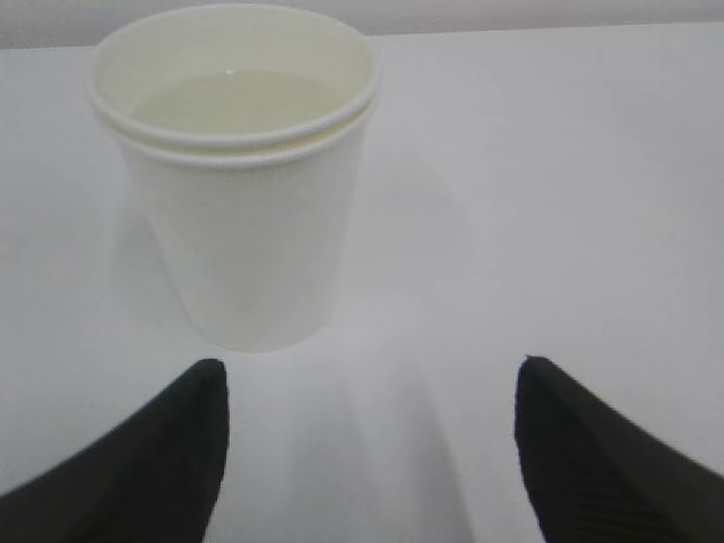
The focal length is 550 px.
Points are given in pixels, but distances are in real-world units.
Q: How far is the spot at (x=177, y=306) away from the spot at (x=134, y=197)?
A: 6.7 centimetres
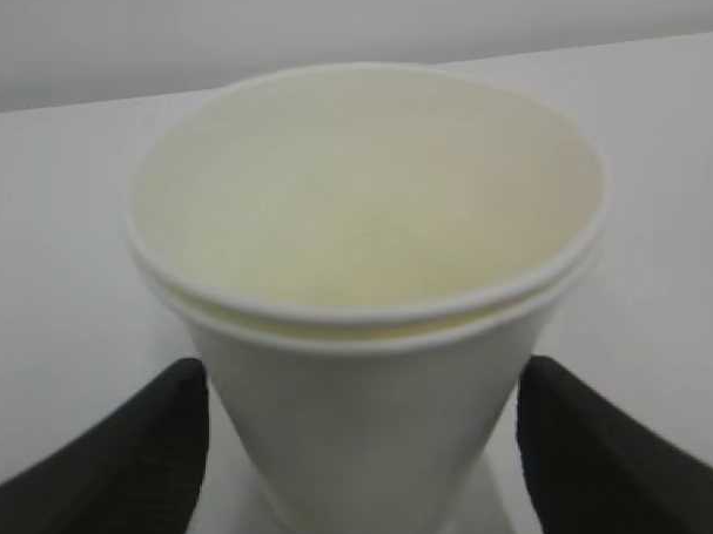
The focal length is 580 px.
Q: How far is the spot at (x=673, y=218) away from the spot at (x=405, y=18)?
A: 18.5 centimetres
